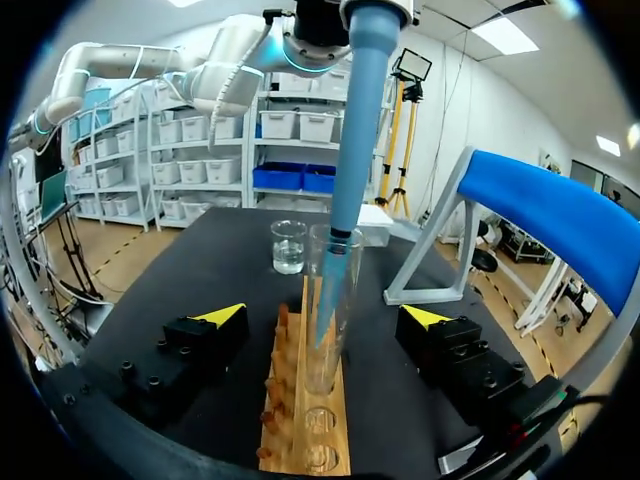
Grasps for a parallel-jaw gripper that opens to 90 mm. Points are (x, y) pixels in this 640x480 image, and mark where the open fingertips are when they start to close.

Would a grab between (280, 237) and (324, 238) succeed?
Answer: No

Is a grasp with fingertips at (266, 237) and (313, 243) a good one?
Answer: Yes

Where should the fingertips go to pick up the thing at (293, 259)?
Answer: [[265, 242], [311, 243]]

